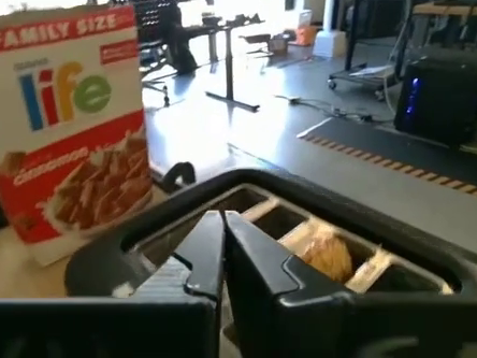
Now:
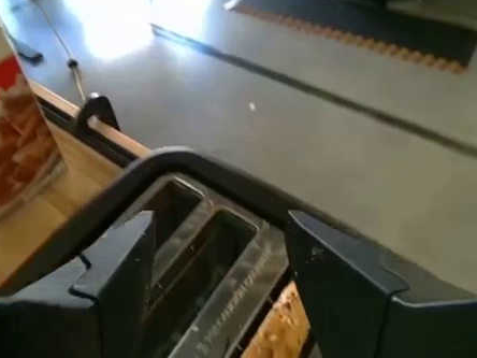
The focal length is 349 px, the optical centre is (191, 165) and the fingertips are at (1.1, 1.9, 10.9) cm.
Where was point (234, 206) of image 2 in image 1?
[290, 205]
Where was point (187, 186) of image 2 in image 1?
[255, 192]
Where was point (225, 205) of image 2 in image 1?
[282, 204]
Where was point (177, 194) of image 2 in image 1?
[247, 198]
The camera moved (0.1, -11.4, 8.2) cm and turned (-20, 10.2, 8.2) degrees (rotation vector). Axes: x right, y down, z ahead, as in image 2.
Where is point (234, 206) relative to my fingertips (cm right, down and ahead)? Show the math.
Same point in image 1: (290, 205)
Lens distortion: small
Corrected for the turn = (290, 205) rotated by (20, -10.2, -8.2) degrees = (223, 72)
Shift in y = 72 - 206 = -134 px
Pixels from centre = 72 - 165 = -93 px
Depth = (focal length × move down - pixels from centre × move ahead) / shift = (349 × (-11.4) - (-93) × 8.2) / (-134) = (-3978.6 - (-762.6)) / (-134) = -3216 / (-134) = 24.0 cm
Right of the camera = (x - centre x) × depth / focal length = (234 - 191) × 24.0 / 349 = 3.0 cm
Down from the camera = (y - centre y) × depth / focal length = (206 - 165) × 24.0 / 349 = 2.8 cm
Offset = (right, down, depth) - fingertips = (3.0, 2.8, 24.0) - (1.1, 1.9, 10.9) = (1.9, 0.9, 13.1) cm
If I closed now, would that point be between the fingertips? no
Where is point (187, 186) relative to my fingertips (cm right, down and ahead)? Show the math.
Same point in image 1: (255, 192)
Lens distortion: small
Corrected for the turn = (255, 192) rotated by (20, -10.2, -8.2) degrees = (187, 63)
Shift in y = 63 - 186 = -123 px
Pixels from centre = 63 - 165 = -102 px
Depth = (focal length × move down - pixels from centre × move ahead) / shift = (349 × (-11.4) - (-102) × 8.2) / (-123) = (-3978.6 - (-836.4)) / (-123) = -3142.2 / (-123) = 25.5 cm
Right of the camera = (x - centre x) × depth / focal length = (187 - 191) × 25.5 / 349 = -0.3 cm
Down from the camera = (y - centre y) × depth / focal length = (186 - 165) × 25.5 / 349 = 1.5 cm
Offset = (right, down, depth) - fingertips = (-0.3, 1.5, 25.5) - (1.1, 1.9, 10.9) = (-1.4, -0.4, 14.6) cm
If I closed now, would that point be between the fingertips? no
